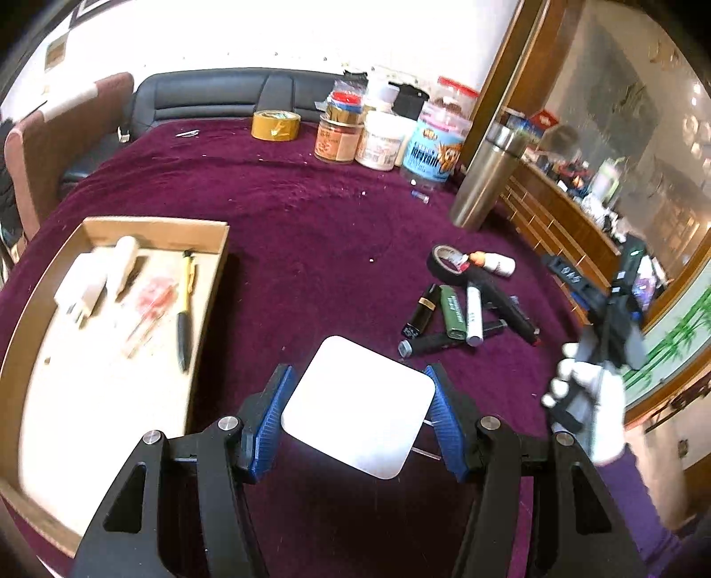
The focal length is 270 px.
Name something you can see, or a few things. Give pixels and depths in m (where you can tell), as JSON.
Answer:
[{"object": "yellow tape roll", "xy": [276, 125], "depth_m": 0.452}, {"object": "white charger", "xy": [82, 291]}, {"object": "steel thermos", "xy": [487, 178], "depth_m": 0.351}, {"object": "cardboard tray", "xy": [222, 249], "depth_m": 0.210}, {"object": "small white bottle", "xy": [496, 263], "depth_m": 0.344}, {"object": "black tape roll", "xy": [447, 262]}]

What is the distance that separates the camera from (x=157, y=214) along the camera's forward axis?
26.0cm

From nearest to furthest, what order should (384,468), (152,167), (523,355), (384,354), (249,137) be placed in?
1. (384,468)
2. (384,354)
3. (523,355)
4. (152,167)
5. (249,137)

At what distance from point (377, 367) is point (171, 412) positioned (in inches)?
5.88

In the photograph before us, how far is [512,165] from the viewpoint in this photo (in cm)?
32.6

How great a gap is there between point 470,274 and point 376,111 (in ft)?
1.219

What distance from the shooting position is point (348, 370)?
10.4 centimetres

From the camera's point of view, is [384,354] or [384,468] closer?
[384,468]

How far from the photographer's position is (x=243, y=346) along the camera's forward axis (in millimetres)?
197

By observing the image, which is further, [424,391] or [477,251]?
[477,251]

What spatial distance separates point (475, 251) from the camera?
385 millimetres

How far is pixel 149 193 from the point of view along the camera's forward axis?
28.2 cm

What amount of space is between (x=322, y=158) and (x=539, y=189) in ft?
3.032

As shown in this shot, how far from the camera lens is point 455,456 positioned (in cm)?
7.0

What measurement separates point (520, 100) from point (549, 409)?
59.83 inches

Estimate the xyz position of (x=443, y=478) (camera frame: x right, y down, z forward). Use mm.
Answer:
(66, 136, 167)

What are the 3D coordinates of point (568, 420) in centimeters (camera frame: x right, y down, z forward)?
(20.0, 11.4, 18.1)

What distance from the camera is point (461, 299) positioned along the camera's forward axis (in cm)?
29.3
